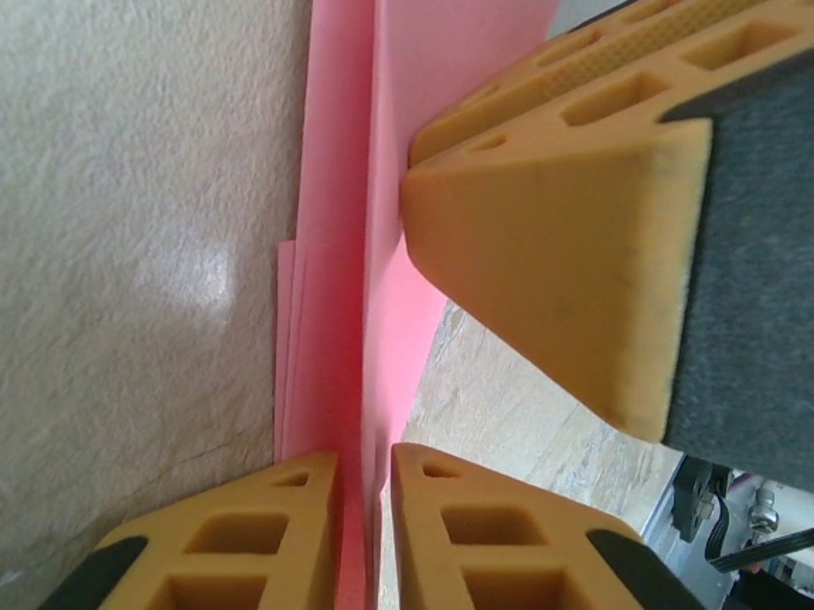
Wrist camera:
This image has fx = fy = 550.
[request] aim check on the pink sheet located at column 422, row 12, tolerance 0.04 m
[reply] No.
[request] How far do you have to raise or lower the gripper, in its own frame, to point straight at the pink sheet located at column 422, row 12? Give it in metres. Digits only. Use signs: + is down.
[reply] -0.070
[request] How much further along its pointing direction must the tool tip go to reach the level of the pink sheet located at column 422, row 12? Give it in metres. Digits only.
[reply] 0.022
